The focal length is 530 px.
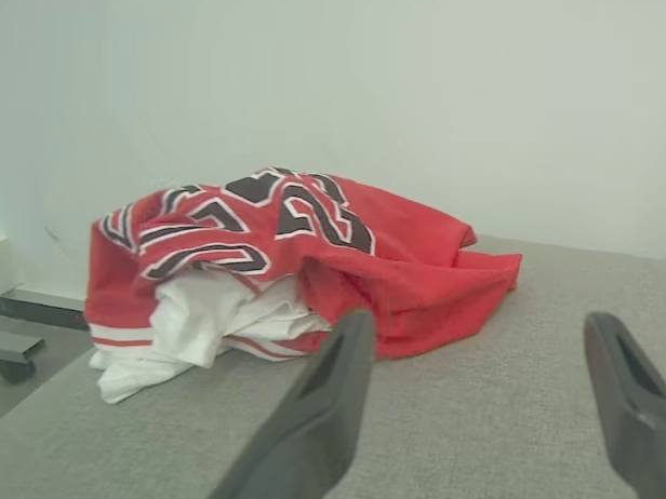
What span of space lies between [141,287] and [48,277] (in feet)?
2.565

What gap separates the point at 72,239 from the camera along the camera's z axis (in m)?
0.941

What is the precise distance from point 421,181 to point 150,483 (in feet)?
1.697

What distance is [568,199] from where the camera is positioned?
2.056ft

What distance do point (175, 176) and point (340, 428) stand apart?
0.780m

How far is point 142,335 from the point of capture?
1.071 ft

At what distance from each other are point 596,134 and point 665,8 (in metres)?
0.147

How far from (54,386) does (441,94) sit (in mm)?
501

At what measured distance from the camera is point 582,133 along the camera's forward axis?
0.596m

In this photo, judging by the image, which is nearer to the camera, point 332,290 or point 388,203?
point 332,290

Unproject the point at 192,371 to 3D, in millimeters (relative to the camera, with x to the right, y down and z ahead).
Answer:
(-83, 74, 338)

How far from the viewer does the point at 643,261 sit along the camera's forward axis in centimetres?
42.4

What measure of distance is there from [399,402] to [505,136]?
1.477 feet

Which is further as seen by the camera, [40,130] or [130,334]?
[40,130]

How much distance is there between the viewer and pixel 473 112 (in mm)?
639

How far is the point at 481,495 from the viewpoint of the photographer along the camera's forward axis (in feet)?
0.737

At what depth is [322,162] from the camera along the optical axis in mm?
733

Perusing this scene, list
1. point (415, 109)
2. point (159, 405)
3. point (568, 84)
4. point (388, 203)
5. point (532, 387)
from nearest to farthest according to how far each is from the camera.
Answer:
point (532, 387) < point (159, 405) < point (388, 203) < point (568, 84) < point (415, 109)

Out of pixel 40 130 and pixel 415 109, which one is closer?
pixel 415 109

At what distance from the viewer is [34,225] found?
959mm

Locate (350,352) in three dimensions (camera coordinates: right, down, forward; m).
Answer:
(0.003, 0.019, 0.096)

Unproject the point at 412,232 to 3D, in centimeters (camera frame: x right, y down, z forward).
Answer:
(5.9, -1.3, 39.2)

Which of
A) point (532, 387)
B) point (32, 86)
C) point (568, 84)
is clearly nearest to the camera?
point (532, 387)
